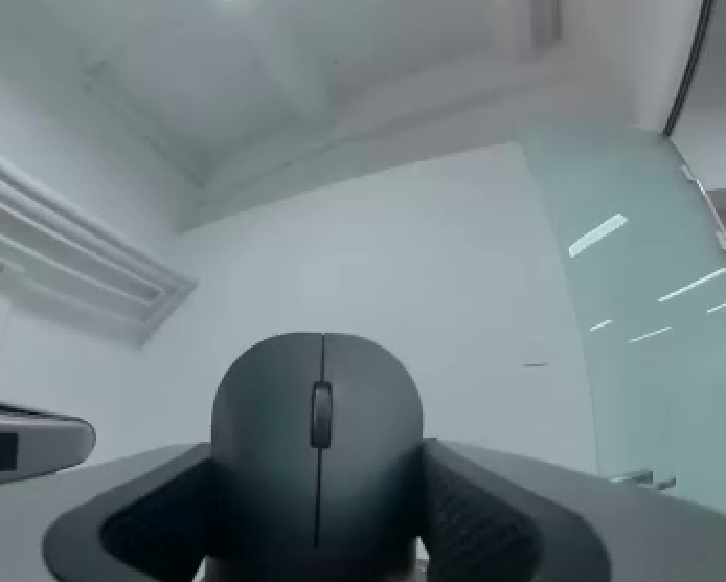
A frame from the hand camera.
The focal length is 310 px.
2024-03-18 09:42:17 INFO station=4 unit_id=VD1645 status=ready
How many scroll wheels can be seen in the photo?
Just one
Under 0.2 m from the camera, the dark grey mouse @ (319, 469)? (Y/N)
Y.
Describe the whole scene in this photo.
A dark computer mouse is held between two dark gripper fingers at the bottom of the view. Behind it is a pale room with white walls and ceiling. A greenish, glass-like panel with bright reflections stands on the right.
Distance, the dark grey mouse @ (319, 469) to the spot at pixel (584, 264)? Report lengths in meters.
1.44 m.
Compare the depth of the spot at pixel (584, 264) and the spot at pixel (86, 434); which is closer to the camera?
The spot at pixel (86, 434).
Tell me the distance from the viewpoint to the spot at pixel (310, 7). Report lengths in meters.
1.58 m.
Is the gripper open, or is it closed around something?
Closed around an object
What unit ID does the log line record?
The log line records the unit ID VD1645.
